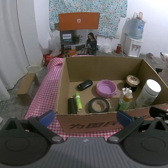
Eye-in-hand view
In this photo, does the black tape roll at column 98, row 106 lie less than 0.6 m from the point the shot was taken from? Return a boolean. true
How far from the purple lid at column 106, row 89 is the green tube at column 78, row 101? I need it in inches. My estimate is 4.6 in.
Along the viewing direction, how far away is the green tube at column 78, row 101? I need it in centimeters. It's roughly 30.2 cm from the lens.
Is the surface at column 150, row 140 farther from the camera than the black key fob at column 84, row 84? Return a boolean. false
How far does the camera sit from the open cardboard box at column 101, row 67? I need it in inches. The camera is 14.2 in from the open cardboard box at column 101, row 67.
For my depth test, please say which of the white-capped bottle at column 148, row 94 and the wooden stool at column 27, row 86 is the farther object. My answer is the wooden stool.
